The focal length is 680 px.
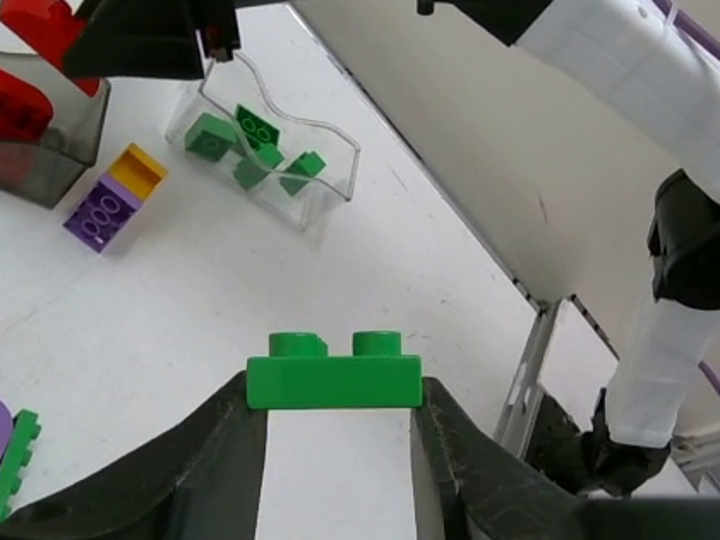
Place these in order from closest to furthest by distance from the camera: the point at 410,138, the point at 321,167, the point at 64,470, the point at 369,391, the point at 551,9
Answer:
1. the point at 369,391
2. the point at 551,9
3. the point at 64,470
4. the point at 321,167
5. the point at 410,138

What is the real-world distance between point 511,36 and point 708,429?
2.692 ft

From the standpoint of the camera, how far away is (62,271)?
0.46m

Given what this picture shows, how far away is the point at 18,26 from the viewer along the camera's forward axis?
36.9cm

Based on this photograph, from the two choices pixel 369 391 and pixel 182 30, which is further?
pixel 182 30

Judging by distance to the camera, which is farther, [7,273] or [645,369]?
[645,369]

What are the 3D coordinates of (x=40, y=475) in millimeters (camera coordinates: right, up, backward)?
(-189, -121, -388)

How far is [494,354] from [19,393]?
1.717 ft

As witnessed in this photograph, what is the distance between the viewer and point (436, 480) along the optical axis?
0.296ft

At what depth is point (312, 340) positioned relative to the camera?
0.13 metres

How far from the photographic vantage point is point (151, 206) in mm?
538

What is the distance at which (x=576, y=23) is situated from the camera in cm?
37.2

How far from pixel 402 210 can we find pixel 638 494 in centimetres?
48.0

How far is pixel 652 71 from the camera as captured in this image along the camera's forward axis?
386 mm

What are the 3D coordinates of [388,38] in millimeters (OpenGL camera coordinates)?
(37, 297, -887)

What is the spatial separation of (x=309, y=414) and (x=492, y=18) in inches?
13.00

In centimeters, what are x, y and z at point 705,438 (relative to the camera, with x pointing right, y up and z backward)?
(51.1, -24.8, -97.3)

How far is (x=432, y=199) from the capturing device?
2.748ft

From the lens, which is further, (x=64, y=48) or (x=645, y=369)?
(x=645, y=369)

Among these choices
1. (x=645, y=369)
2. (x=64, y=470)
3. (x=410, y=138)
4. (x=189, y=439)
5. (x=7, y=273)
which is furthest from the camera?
(x=410, y=138)

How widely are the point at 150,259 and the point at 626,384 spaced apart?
1.358 ft

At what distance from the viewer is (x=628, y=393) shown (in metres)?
0.58

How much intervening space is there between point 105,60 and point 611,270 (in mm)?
736
